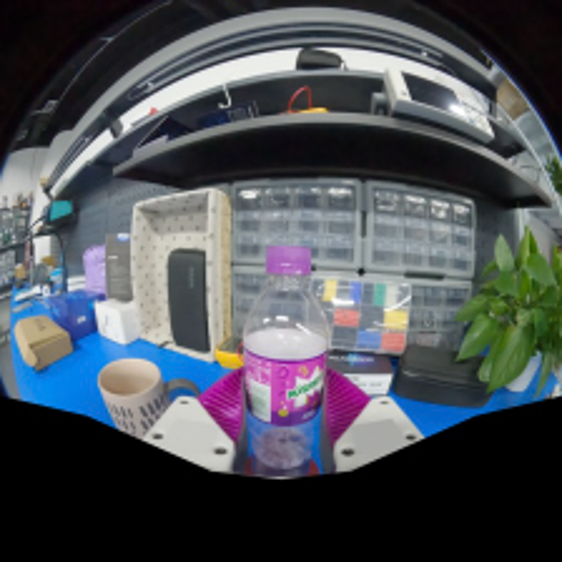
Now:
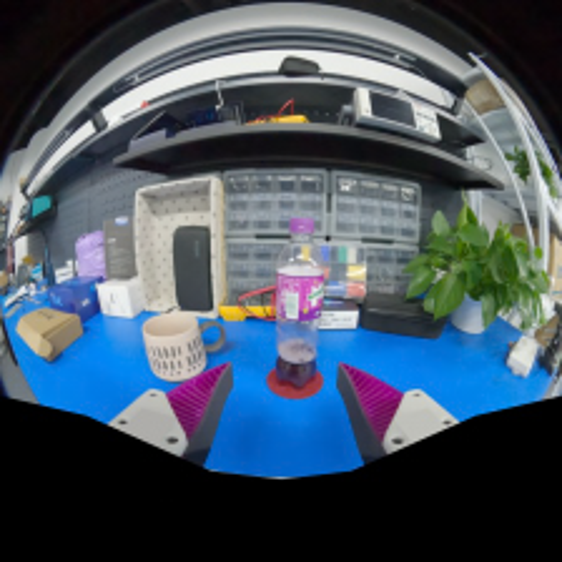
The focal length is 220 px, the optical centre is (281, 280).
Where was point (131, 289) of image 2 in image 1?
[125, 315]
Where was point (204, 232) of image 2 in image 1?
[200, 257]
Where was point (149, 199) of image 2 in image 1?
[150, 214]
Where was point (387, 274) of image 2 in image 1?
[434, 319]
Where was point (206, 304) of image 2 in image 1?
[203, 345]
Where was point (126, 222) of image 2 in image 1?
[127, 238]
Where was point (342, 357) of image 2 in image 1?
hidden
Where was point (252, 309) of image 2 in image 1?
hidden
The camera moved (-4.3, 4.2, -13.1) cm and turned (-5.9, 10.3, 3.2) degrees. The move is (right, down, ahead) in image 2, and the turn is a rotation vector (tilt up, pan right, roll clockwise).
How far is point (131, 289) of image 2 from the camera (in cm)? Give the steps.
Match in image 1: (125, 315)
Lens distortion: too large to triangulate
Depth by eye ≈ 49.8 cm
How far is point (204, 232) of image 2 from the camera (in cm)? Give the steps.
Match in image 1: (200, 257)
Lens distortion: small
Without the rotation = (200, 257) rotated by (5.9, -10.3, -3.2) degrees = (148, 237)
Disparity in x = 148 − 204 = -56 px
Pixels from centre = 148 − 281 = -133 px
Depth = (focal length × move right − pixels from centre × move ahead) ÷ disparity = (220 × (-4.3) − (-133) × (-13.1)) ÷ (-56) = (-946 − 1742.3) ÷ (-56) = -2688.3 ÷ (-56) = 48.0 cm
